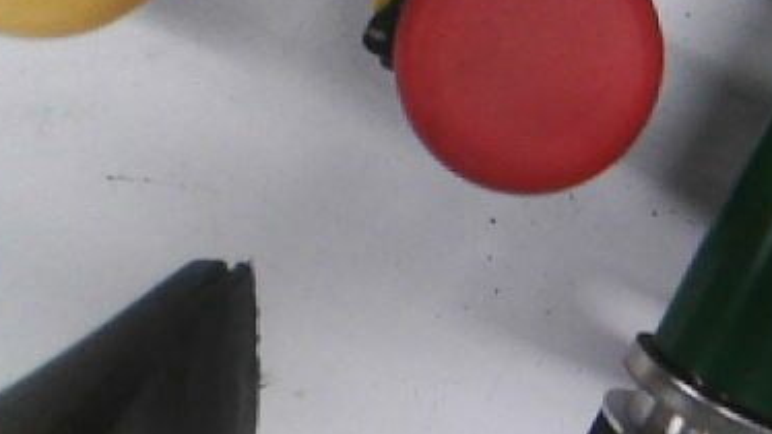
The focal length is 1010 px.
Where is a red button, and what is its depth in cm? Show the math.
Location: (527, 54)
Opposite edges: (395, 57), (661, 57)
Apparent size = 661 − 395 = 266 px
True size ≈ 3.8 cm
Distance from the camera = focal length × true size ÷ apparent size = 1010 × 3.8 ÷ 266 = 14.4 cm
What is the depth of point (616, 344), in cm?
23.1
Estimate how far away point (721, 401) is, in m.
0.159
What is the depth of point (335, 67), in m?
0.210
